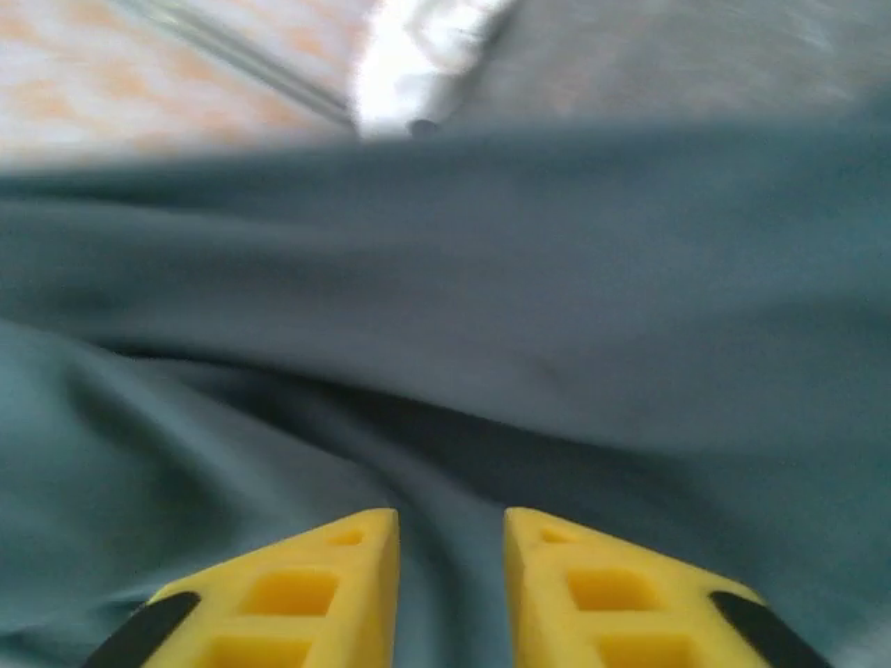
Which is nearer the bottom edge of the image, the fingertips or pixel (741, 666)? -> Pixel (741, 666) is nearer the bottom of the image than the fingertips.
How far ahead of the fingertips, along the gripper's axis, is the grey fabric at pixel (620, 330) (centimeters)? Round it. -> Roughly 14 centimetres ahead of the tips.
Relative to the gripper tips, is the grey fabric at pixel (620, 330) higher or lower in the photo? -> In the photo, the grey fabric at pixel (620, 330) appears higher than the gripper tips.
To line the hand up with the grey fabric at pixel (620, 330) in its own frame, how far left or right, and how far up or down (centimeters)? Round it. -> Move 7 centimetres to the right and 3 centimetres down.
